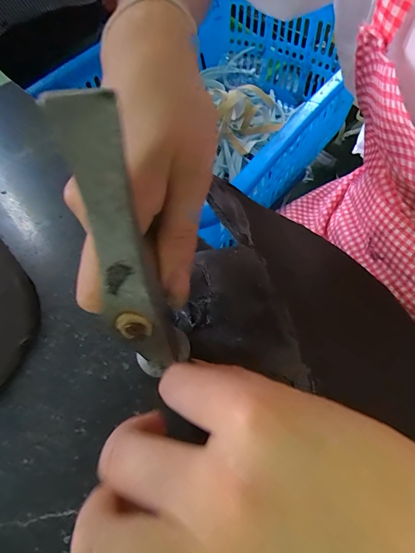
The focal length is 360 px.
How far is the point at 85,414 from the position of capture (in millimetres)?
192

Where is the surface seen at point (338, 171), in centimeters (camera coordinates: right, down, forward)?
(47.0, -37.7, 128.5)

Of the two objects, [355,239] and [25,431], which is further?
[355,239]

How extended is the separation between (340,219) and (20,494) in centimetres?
33.5

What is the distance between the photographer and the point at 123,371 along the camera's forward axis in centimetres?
20.3

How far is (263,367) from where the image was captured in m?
0.190

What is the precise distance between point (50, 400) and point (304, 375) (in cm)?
13.8

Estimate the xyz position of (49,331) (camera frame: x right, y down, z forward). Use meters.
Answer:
(-0.097, 0.033, 0.220)

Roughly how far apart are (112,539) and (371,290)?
0.748 feet

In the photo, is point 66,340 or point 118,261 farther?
point 66,340

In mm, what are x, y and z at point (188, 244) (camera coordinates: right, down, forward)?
(-8, -14, 160)

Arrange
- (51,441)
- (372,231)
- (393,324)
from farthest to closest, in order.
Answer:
(372,231) > (393,324) > (51,441)

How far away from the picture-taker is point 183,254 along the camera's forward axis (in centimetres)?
15.9

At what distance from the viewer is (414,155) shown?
0.185 m

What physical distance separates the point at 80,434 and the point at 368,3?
0.995ft

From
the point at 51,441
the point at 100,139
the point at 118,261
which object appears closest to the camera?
the point at 100,139

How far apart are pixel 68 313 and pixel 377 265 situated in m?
0.253

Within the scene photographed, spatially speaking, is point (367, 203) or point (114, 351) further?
point (367, 203)

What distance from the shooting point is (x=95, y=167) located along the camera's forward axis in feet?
0.362

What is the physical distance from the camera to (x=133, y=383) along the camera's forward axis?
0.199 metres

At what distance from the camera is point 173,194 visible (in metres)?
0.153

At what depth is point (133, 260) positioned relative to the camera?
0.127 meters

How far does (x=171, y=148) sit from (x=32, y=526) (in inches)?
7.16
